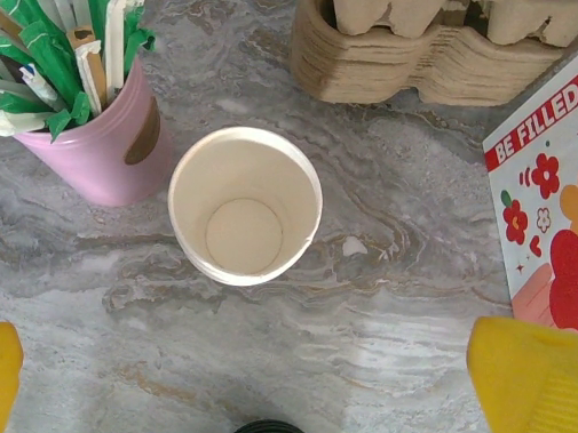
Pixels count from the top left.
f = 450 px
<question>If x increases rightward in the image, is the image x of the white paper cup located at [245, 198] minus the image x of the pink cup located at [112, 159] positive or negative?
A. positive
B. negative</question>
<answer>A</answer>
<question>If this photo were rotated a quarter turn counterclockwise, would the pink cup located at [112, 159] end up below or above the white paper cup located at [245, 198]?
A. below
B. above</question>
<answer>A</answer>
